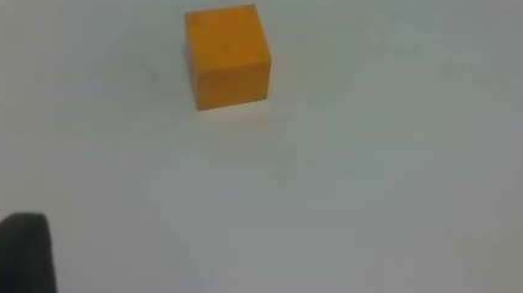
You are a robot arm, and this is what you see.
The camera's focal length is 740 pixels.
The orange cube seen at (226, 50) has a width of 4 cm.
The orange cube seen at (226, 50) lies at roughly 38 cm from the camera.
